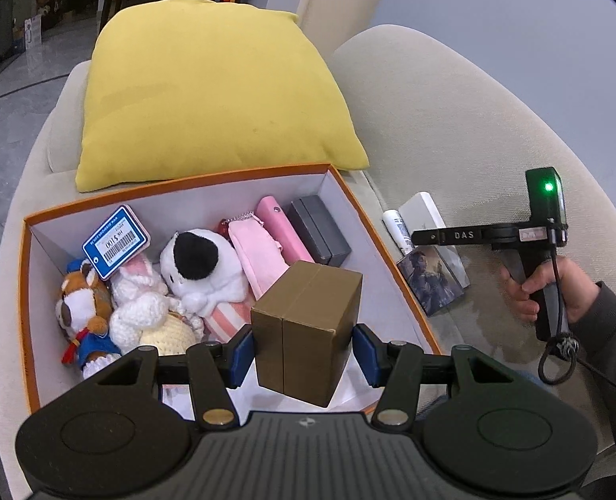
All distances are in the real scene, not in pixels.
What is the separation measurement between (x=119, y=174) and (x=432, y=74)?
0.500 m

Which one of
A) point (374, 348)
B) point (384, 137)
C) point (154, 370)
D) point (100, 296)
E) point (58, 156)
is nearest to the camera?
point (154, 370)

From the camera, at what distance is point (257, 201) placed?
0.273 metres

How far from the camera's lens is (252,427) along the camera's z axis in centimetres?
5.7

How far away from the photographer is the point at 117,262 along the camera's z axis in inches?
8.06

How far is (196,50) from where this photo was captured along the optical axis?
36.1 centimetres

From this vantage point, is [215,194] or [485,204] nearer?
[215,194]

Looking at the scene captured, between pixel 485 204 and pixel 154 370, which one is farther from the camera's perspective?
pixel 485 204

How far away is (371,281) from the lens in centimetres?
26.3

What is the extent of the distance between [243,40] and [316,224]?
0.356 meters

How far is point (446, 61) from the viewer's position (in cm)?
38.7

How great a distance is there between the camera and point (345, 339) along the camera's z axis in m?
0.130

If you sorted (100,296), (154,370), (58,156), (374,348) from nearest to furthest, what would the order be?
1. (154,370)
2. (374,348)
3. (100,296)
4. (58,156)

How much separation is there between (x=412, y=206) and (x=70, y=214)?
1.365 ft

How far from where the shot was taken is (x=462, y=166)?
377 mm

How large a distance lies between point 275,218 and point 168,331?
0.135m

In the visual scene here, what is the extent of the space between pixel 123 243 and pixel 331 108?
396 mm

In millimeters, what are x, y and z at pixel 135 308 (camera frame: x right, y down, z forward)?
(-123, 41, 184)

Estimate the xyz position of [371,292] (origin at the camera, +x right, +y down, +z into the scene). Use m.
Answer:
(0.058, 0.039, 0.265)

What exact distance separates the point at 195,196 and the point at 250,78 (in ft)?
0.885

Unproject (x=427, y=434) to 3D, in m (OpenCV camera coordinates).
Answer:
(0.026, 0.040, 0.052)

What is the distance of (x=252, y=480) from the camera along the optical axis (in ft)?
0.135

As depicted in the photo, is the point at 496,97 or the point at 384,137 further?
the point at 384,137
